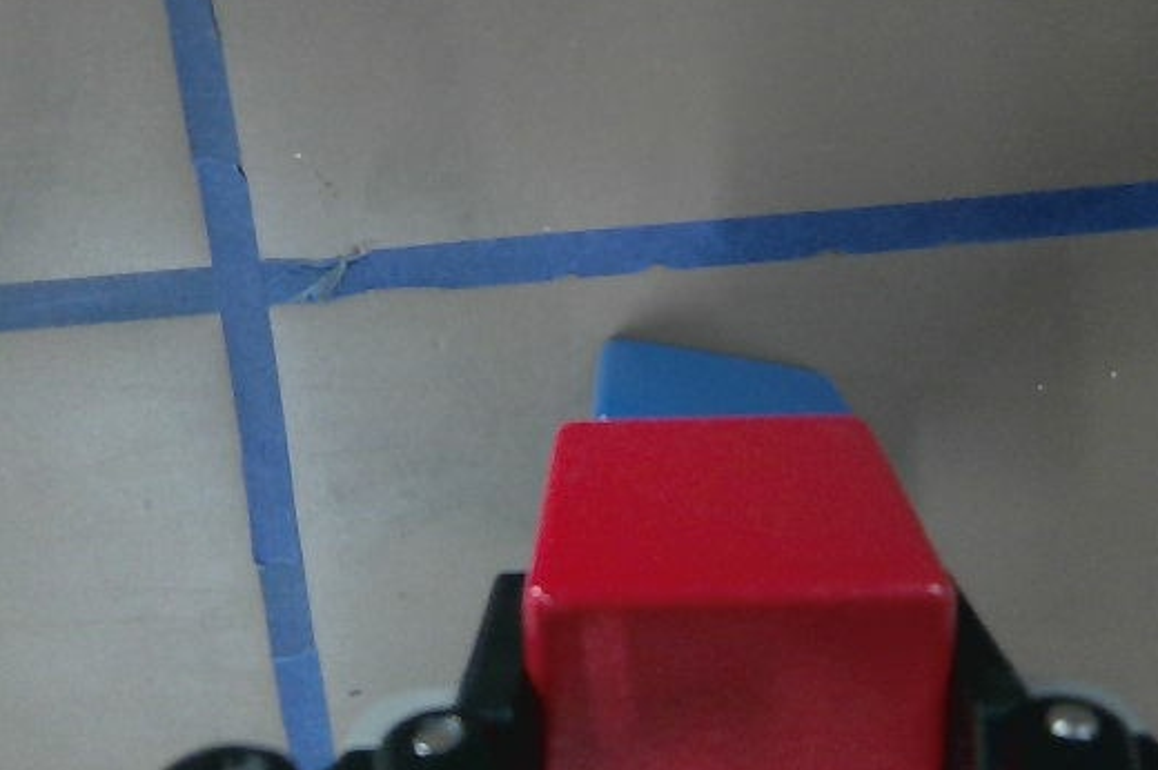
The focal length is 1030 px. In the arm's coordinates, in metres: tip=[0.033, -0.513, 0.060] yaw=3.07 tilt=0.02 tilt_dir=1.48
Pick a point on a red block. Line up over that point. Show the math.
Red block: at (740, 597)
Going straight down, the gripper lands at: (722, 633)
Error right in the picture ≈ 0.000 m
Error up in the picture ≈ 0.022 m
Picture right, in the arm's axes = (cos(yaw), sin(yaw)) = (cos(3.07), sin(3.07)) = (-0.997, 0.072)
Picture up, in the arm's axes = (-sin(yaw), cos(yaw)) = (-0.072, -0.997)
Move = error right * picture right + error up * picture up = 0.000 * (-0.997, 0.072) + 0.022 * (-0.072, -0.997) = (-0.002, -0.022) m
Goal = tip + move = (0.033, -0.513) + (-0.002, -0.022) = (0.031, -0.535) m
Distance to move = sqrt((-0.002)^2 + (-0.022)^2) = 0.022 m
Lined up before moving (within 0.02 m)? 0.022 >= 0.02, so no
